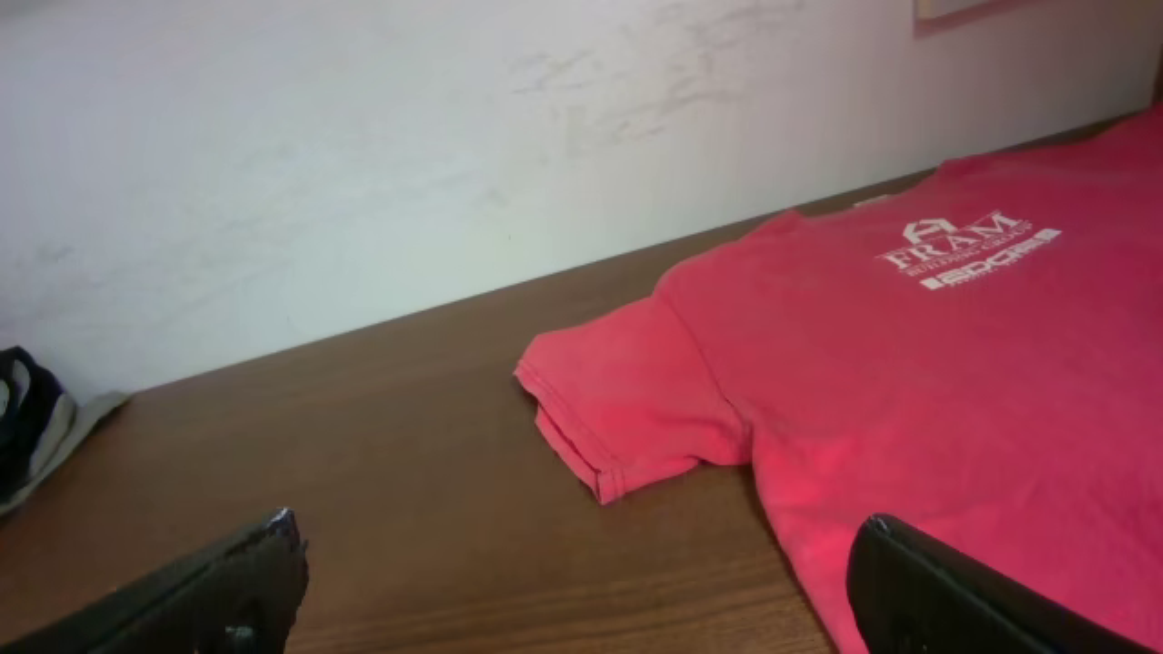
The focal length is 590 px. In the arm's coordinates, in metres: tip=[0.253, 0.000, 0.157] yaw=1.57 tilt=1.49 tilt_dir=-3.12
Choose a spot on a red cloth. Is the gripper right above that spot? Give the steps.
Red cloth: at (898, 351)
Where the gripper would land: below the image
Offset right in the image ≈ 0.161 m
Offset up in the image ≈ 0.248 m
Image right, in the arm's axes = (cos(yaw), sin(yaw)) = (cos(1.57), sin(1.57)) = (0.001, 1.000)
Image up, in the arm's axes = (-sin(yaw), cos(yaw)) = (-1.000, 0.001)
Move = offset right * image right + offset up * image up = 0.161 * (0.001, 1.000) + 0.248 * (-1.000, 0.001) = (-0.248, 0.161) m
Target = tip + move = (0.253, 0.000) + (-0.248, 0.161) = (0.005, 0.161) m
Distance to move = sqrt((-0.248)^2 + 0.161^2) = 0.296 m
Lined up (within 0.02 m)? 0.296 >= 0.02, so no
